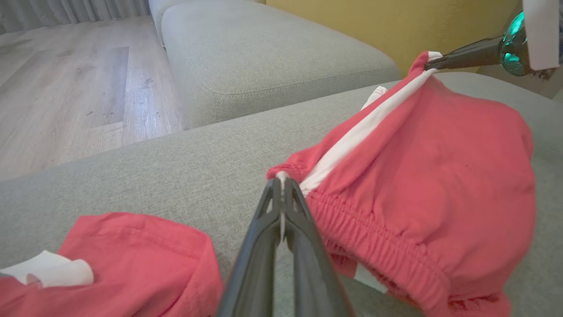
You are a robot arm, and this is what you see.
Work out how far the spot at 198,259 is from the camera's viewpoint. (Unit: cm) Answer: The spot at 198,259 sits about 12.2 cm away.
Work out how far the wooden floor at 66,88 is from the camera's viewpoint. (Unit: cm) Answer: The wooden floor at 66,88 sits about 112.4 cm away.
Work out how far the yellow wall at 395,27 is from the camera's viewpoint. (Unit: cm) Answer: The yellow wall at 395,27 sits about 61.2 cm away.
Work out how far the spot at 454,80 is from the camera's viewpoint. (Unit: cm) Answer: The spot at 454,80 sits about 41.8 cm away.
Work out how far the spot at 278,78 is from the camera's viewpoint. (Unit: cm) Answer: The spot at 278,78 sits about 45.4 cm away.
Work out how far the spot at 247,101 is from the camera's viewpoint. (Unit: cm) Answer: The spot at 247,101 sits about 42.7 cm away.
